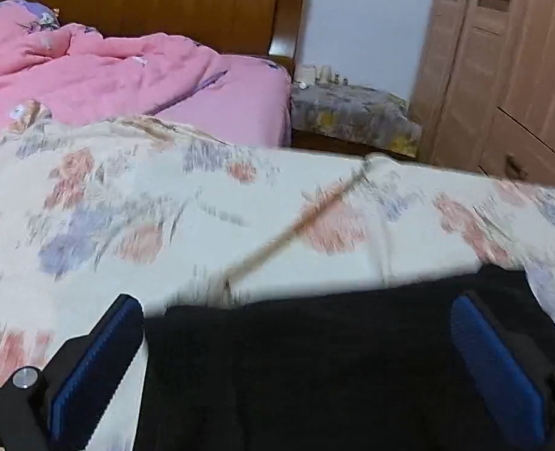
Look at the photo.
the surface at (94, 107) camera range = 77.9 cm
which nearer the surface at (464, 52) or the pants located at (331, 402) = The pants located at (331, 402)
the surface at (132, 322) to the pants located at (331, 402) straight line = 12.0 cm
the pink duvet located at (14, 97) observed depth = 73.1 cm
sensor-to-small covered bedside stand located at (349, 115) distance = 144.9 cm
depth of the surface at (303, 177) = 47.5 cm
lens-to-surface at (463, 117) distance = 120.3 cm
